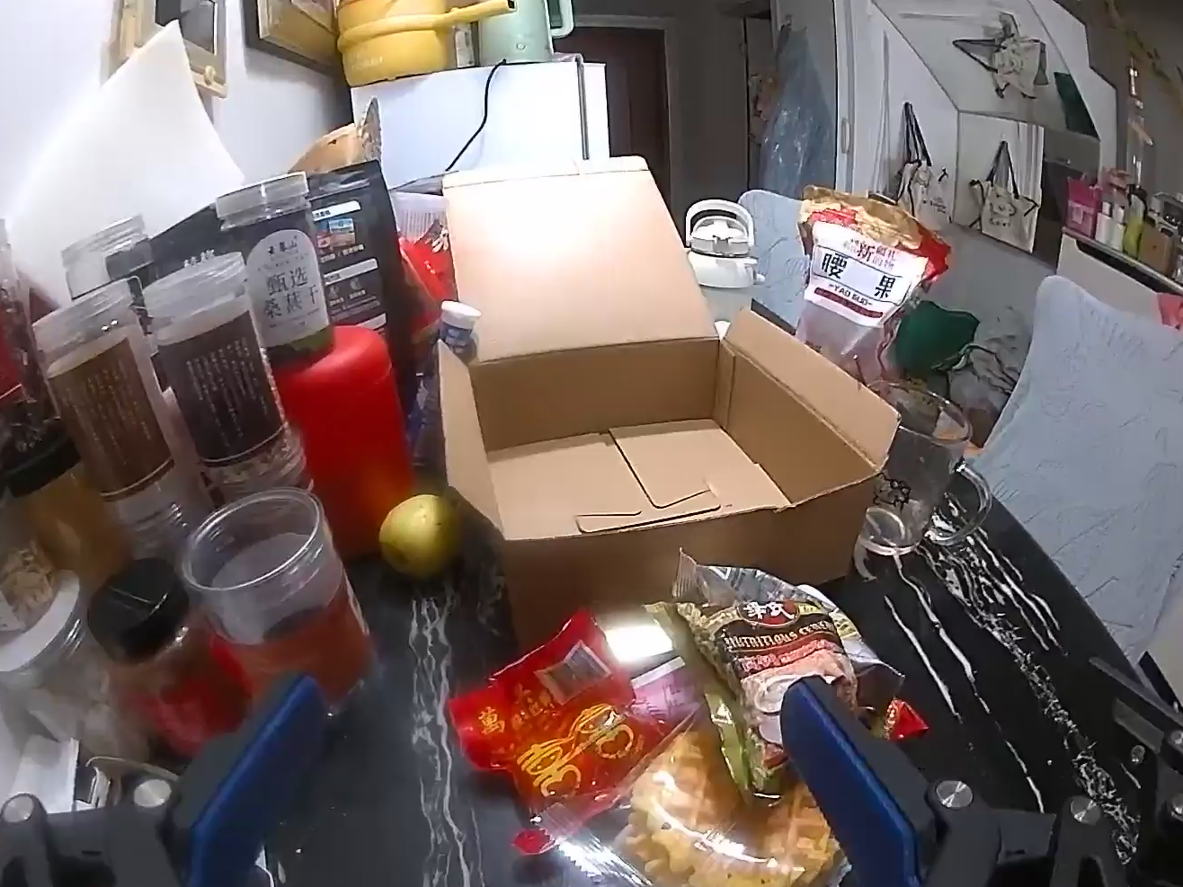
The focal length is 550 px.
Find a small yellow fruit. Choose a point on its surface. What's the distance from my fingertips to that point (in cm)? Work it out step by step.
Where the fingertips would meet: at (545, 658), depth ~ 13.1 cm
Small yellow fruit: at (416, 534), depth ~ 34.7 cm
Ahead = object depth - fingertip depth = 34.7 - 13.1 = 21.6 cm
Right of the fingertips ~ -8.3 cm
Down from the fingertips ~ -2.3 cm
Distance = sqrt(ahead**2 + right**2 + down**2) = sqrt(21.6**2 + (-8.3)**2 + (-2.3)**2) = 23.3 cm
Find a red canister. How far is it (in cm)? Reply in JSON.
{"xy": [342, 400], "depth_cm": 32.2}
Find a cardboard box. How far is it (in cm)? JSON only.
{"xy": [611, 437], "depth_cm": 50.6}
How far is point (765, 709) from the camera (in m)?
0.16
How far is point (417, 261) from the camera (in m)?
0.44
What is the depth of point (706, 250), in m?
0.65
